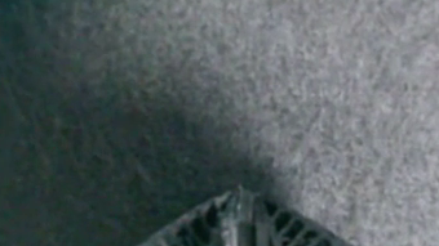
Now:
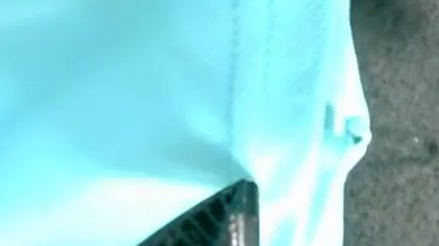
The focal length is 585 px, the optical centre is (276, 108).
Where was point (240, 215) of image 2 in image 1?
moved
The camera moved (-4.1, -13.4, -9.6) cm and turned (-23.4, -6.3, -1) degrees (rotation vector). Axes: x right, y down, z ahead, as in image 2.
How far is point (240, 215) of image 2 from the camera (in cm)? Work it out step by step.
Same point in image 1: it moved, so can't triangulate
Depth ≈ 12.1 cm
